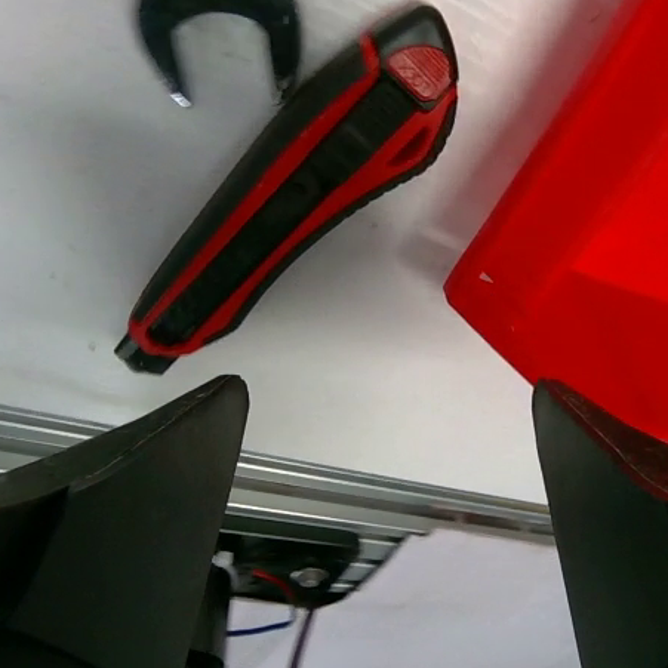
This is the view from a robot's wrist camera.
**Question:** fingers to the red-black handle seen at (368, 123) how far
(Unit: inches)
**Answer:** Around 2.9 in

